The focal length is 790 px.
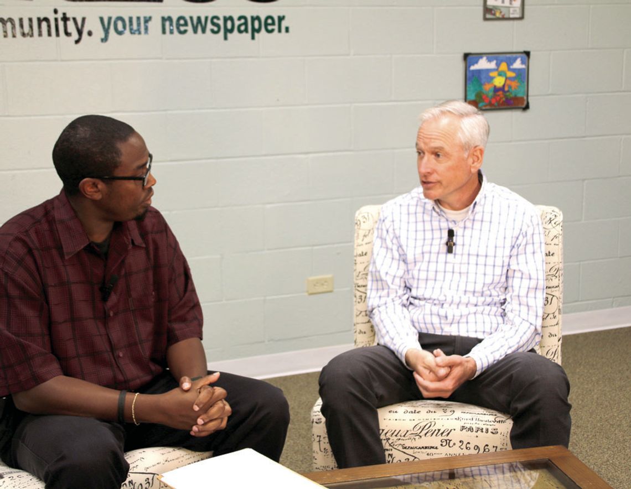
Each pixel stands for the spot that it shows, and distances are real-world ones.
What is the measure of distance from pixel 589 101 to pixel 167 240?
8.58 feet

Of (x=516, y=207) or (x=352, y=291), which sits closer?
(x=516, y=207)

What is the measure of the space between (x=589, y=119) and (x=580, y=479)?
2748mm

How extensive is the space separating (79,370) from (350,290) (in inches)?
75.1

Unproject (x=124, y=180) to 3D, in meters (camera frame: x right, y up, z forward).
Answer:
(-0.49, 0.16, 2.05)

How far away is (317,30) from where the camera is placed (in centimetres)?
346

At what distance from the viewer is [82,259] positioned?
81.0 inches

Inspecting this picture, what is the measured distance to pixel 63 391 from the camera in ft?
6.35

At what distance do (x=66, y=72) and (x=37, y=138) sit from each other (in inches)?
11.2

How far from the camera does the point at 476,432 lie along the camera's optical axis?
2.15 m

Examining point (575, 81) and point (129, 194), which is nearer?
point (129, 194)

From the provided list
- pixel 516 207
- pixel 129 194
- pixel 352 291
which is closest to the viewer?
pixel 129 194

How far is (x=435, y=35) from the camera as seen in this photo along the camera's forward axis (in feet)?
12.0

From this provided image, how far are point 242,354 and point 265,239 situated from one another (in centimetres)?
54

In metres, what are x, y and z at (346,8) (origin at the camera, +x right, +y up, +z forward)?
(0.14, 1.04, 3.50)

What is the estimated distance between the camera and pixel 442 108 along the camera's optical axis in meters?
2.48

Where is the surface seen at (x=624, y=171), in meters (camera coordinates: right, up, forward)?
(1.61, 0.38, 4.14)

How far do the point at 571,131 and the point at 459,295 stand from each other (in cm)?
191

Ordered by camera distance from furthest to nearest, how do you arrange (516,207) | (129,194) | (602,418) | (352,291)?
(352,291)
(602,418)
(516,207)
(129,194)

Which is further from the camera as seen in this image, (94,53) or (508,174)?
(508,174)

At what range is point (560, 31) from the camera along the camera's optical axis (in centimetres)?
388

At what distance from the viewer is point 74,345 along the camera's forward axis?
203 cm

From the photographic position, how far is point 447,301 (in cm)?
245
